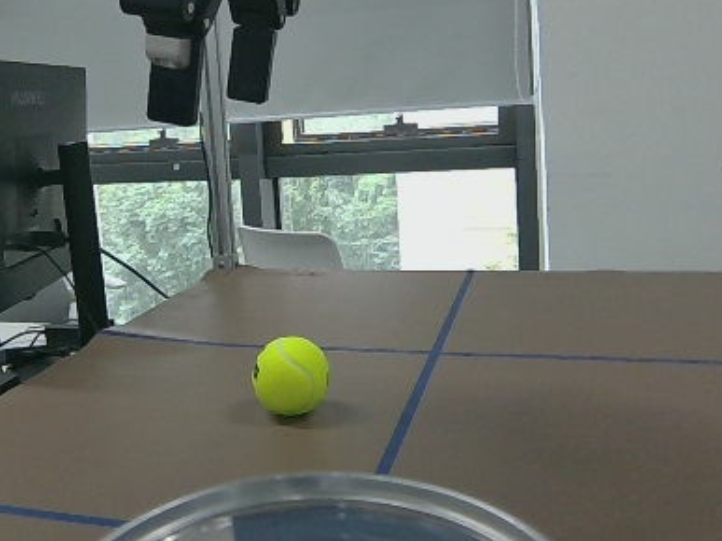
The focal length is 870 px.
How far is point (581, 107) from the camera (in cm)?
227.8
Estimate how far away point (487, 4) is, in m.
2.349
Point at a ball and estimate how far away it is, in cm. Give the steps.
Pixel: (293, 366)
Edge pixels: (290, 336), (290, 415)
Apparent span = 415 - 336 = 79 px
True span ≈ 6.6 cm
Depth = focal length · true span / apparent span = 870 · 6.6 / 79 = 72.7 cm
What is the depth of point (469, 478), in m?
0.617
